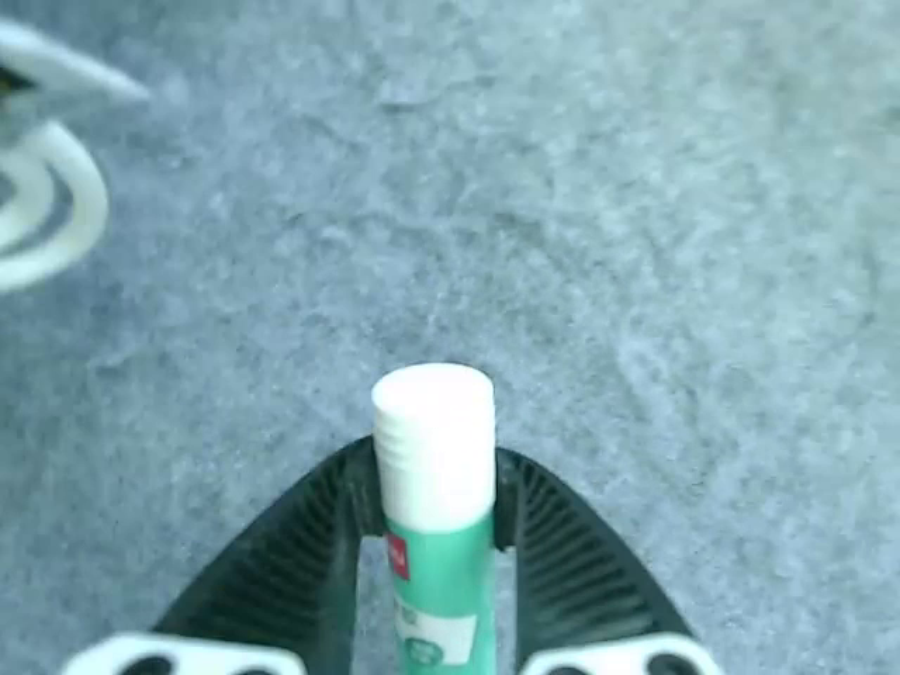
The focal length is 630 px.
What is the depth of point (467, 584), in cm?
11.9
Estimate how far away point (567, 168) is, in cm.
16.8
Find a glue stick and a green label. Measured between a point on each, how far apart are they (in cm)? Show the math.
Glue stick: at (436, 450), depth ≈ 10.9 cm
Green label: at (442, 568), depth ≈ 11.6 cm
Offset in the image plane ≈ 2.3 cm
Depth offset = 11.6 − 10.9 = 0.7 cm
Straight-line distance = √(offset in the image plane² + depth offset²) = √(2.3² + 0.7²) = 2.4 cm
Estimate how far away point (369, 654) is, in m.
0.182
